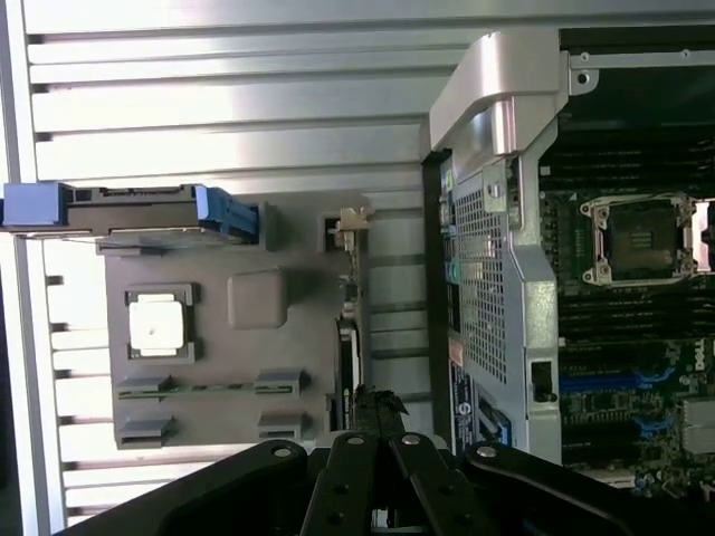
Q: How far off is the gpu at (349, 336) from whoever took this picture? (Unit: centimetres) No need to be exact. Leave out the unit.
A: 30
Q: Estimate the real-world distance between the gpu at (349, 336) and point (153, 48). (Unit: centimetres) No need to be exact. Leave out the unit.
A: 29
Q: how far away is point (652, 305) from point (344, 184)
(Unit: centimetres) No need to be exact. Leave out the unit.
A: 28
Q: Where along the depth axis is point (372, 156), counting from the camera? (Unit: centimetres) No need to be exact. Leave out the unit.
A: 37
